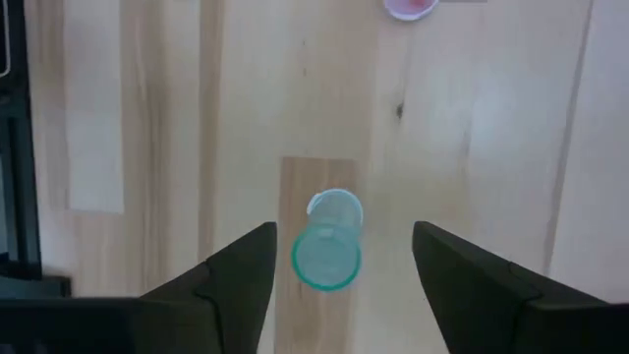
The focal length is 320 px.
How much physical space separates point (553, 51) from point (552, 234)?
0.085m

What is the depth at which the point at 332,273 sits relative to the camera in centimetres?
10.2

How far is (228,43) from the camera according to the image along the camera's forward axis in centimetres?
16.2

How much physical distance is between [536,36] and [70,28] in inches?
9.31

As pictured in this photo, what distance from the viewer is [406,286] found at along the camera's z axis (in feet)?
0.536

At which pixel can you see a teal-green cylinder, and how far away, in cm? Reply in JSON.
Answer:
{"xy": [329, 242], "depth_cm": 10.1}

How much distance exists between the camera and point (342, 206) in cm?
15.8

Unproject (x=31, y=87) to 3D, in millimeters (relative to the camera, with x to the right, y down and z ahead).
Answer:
(-161, -52, 179)

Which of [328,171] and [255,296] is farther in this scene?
[328,171]

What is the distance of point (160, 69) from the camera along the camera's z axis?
0.551 feet

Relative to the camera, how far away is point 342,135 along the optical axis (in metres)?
0.159

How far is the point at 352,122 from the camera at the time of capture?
15.8cm

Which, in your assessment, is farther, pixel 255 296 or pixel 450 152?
pixel 450 152

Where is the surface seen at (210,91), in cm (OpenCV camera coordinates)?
(-5.5, -4.5, 16.6)

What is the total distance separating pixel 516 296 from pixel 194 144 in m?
0.156

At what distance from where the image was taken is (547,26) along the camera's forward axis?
142 millimetres

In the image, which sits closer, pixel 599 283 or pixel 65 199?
pixel 599 283

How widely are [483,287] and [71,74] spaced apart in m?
0.218
